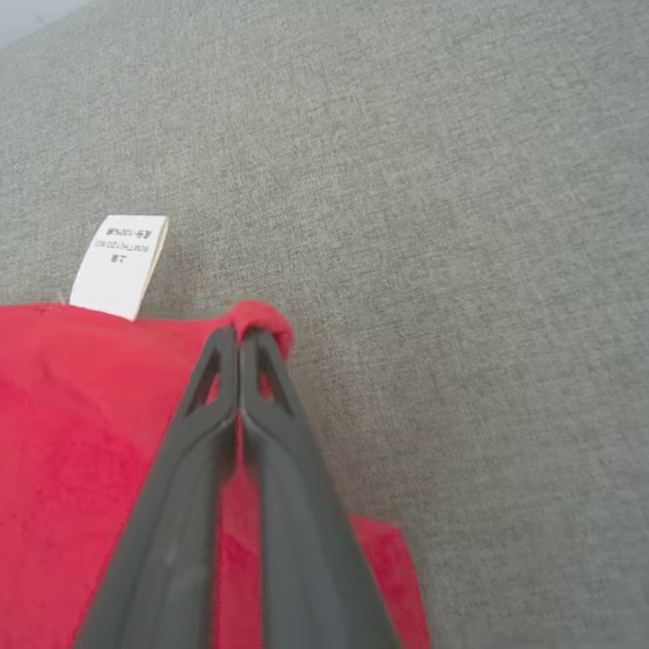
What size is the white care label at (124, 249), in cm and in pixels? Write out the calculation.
Physical size: about 3.1 cm
Edge pixels: (101, 310), (137, 215)
Size in the image = sqrt((137 - 101)^2 + (310 - 215)^2) = 102 px
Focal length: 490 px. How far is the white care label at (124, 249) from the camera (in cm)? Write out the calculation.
Depth = focal length * physical size / size in the image = 490 * 3.1 / 102 = 14.9 cm
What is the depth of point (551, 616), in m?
0.109
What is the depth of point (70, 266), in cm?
19.1
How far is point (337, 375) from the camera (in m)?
0.140
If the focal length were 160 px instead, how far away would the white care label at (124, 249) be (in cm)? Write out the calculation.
Depth = focal length * physical size / size in the image = 160 * 3.1 / 102 = 4.9 cm
